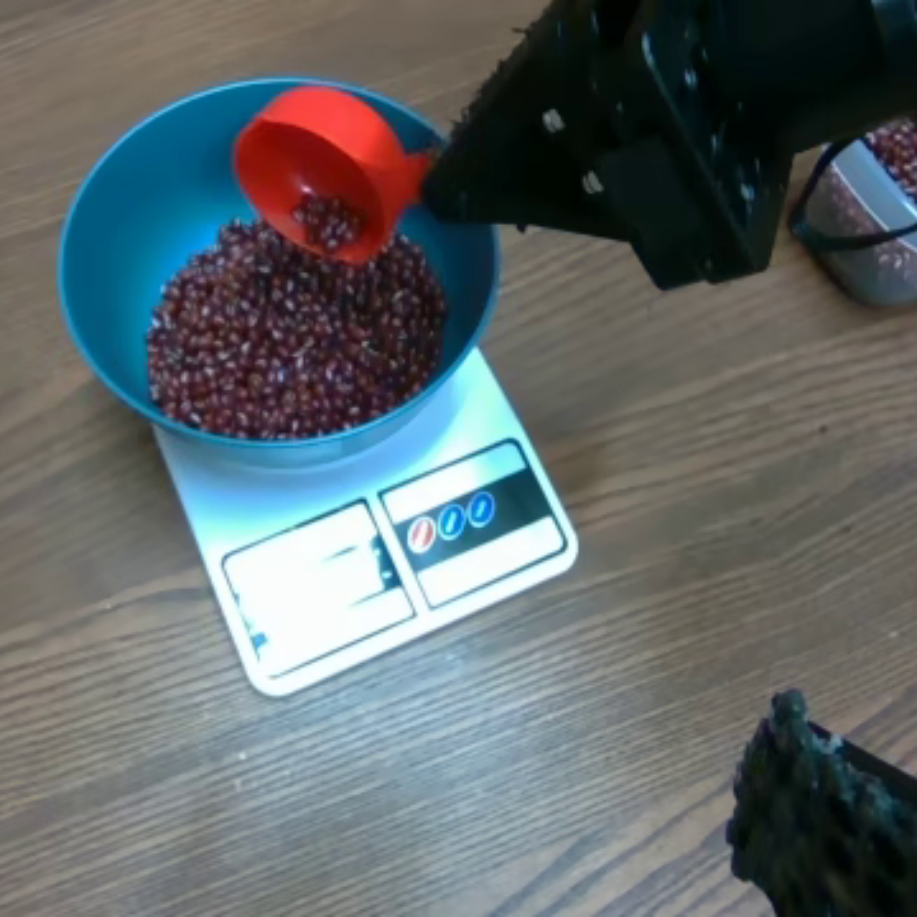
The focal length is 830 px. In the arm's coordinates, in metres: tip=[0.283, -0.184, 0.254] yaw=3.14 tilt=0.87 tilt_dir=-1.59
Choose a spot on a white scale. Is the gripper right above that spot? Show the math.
White scale: at (388, 546)
Going straight down, the gripper lands at: (347, 806)
Offset right in the image ≈ 0.016 m
Offset up in the image ≈ 0.103 m
Image right, in the arm's axes = (cos(yaw), sin(yaw)) = (cos(3.14), sin(3.14)) = (-1.000, 0.002)
Image up, in the arm's axes = (-sin(yaw), cos(yaw)) = (-0.002, -1.000)
Move = offset right × image right + offset up × image up = 0.016 × (-1.000, 0.002) + 0.103 × (-0.002, -1.000) = (-0.016, -0.103) m
Target = tip + move = (0.283, -0.184) + (-0.016, -0.103) = (0.267, -0.287) m
Length of the move = √((-0.016)² + (-0.103)²) = 0.104 m
Lined up (within 0.02 m)? 0.104 ≥ 0.02, so no
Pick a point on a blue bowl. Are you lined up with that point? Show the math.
Blue bowl: at (113, 235)
Going straight down, the gripper lands at: (347, 806)
Offset right in the image ≈ -0.099 m
Offset up in the image ≈ 0.215 m
Image right, in the arm's axes = (cos(yaw), sin(yaw)) = (cos(3.14), sin(3.14)) = (-1.000, 0.002)
Image up, in the arm's axes = (-sin(yaw), cos(yaw)) = (-0.002, -1.000)
Move = offset right × image right + offset up × image up = -0.099 × (-1.000, 0.002) + 0.215 × (-0.002, -1.000) = (0.099, -0.215) m
Target = tip + move = (0.283, -0.184) + (0.099, -0.215) = (0.382, -0.399) m
Length of the move = √(0.099² + (-0.215)²) = 0.237 m
Lined up (within 0.02 m)? 0.237 ≥ 0.02, so no
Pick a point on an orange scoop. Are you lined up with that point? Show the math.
Orange scoop: at (324, 164)
Going straight down, the gripper lands at: (347, 806)
Offset right in the image ≈ -0.011 m
Offset up in the image ≈ 0.201 m
Image right, in the arm's axes = (cos(yaw), sin(yaw)) = (cos(3.14), sin(3.14)) = (-1.000, 0.002)
Image up, in the arm's axes = (-sin(yaw), cos(yaw)) = (-0.002, -1.000)
Move = offset right × image right + offset up × image up = -0.011 × (-1.000, 0.002) + 0.201 × (-0.002, -1.000) = (0.011, -0.201) m
Target = tip + move = (0.283, -0.184) + (0.011, -0.201) = (0.294, -0.385) m
Length of the move = √(0.011² + (-0.201)²) = 0.201 m
Lined up (within 0.02 m)? 0.201 ≥ 0.02, so no
